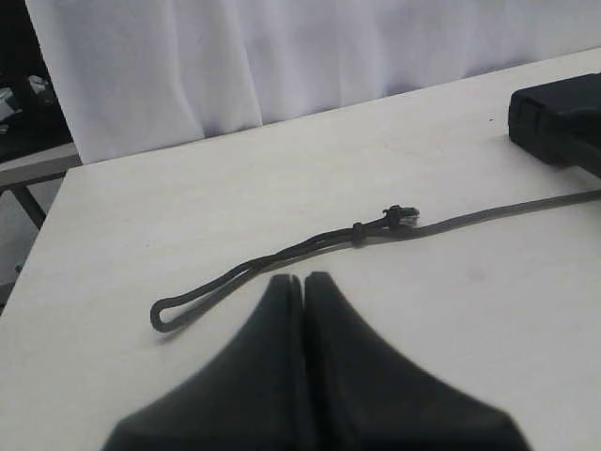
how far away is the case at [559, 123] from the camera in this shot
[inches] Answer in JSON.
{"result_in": 17.5}
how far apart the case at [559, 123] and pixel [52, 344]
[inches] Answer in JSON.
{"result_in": 19.3}
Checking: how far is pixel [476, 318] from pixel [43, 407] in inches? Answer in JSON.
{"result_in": 12.3}
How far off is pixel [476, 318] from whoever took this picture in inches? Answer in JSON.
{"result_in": 13.2}
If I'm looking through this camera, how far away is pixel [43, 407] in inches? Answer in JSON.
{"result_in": 12.9}
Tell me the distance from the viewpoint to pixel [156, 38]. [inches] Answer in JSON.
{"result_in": 23.0}
